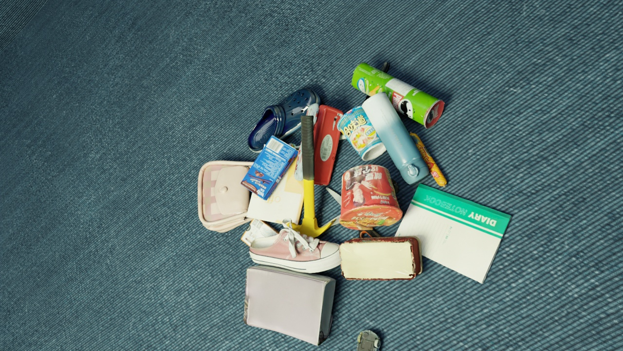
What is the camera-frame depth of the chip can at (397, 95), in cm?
107.8
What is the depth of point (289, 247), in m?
1.01
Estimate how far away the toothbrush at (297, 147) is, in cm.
119.3
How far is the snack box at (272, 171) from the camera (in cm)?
118.3
